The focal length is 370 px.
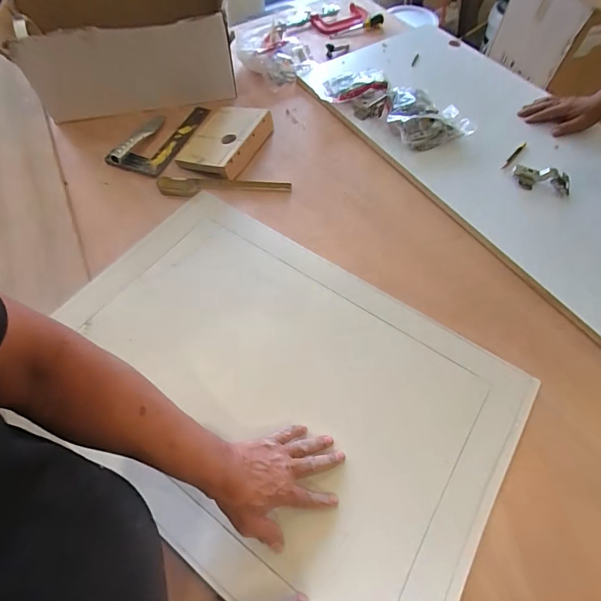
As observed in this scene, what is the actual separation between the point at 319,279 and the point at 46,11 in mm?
810

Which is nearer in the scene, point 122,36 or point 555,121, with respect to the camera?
point 122,36

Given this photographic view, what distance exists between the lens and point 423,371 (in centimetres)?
58.6

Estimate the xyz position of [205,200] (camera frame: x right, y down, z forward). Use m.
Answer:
(-0.196, -0.207, 0.759)

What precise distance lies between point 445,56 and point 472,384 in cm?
93.7

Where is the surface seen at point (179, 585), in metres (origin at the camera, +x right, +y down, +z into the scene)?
(-0.149, 0.353, 0.454)

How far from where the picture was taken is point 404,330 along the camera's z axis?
61.9 cm

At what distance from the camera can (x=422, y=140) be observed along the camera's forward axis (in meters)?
0.811

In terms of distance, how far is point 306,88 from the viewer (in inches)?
38.29

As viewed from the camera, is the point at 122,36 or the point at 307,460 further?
the point at 122,36

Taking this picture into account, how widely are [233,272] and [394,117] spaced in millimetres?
504

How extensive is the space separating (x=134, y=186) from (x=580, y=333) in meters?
0.921

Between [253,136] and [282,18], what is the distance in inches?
20.04

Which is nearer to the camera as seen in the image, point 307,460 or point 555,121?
point 307,460

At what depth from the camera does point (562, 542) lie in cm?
48.8

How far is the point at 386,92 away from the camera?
2.877 feet

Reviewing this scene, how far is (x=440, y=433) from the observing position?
0.546 metres

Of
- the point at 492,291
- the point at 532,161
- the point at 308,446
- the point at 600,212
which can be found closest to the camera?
the point at 308,446

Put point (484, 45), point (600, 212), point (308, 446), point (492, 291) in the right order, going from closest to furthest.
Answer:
point (308, 446) → point (492, 291) → point (600, 212) → point (484, 45)

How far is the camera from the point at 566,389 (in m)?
0.573

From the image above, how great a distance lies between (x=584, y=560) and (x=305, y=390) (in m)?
0.422

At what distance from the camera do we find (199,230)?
72.6cm

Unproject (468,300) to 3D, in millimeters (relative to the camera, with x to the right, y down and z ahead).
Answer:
(301, -1, 659)
